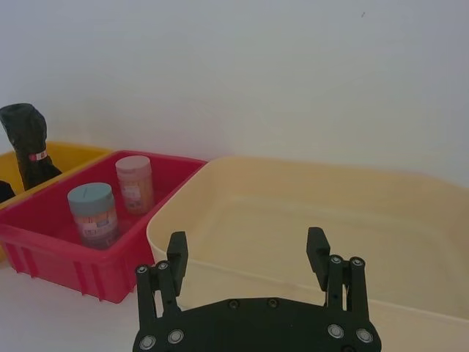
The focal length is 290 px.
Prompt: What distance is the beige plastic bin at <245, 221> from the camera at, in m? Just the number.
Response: 0.435

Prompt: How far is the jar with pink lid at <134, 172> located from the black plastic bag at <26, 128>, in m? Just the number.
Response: 0.165

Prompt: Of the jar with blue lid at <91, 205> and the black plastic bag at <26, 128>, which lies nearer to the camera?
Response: jar with blue lid

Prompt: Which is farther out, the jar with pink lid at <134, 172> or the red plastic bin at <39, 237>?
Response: jar with pink lid

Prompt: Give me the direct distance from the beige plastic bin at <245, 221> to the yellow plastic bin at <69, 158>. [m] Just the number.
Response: 0.360

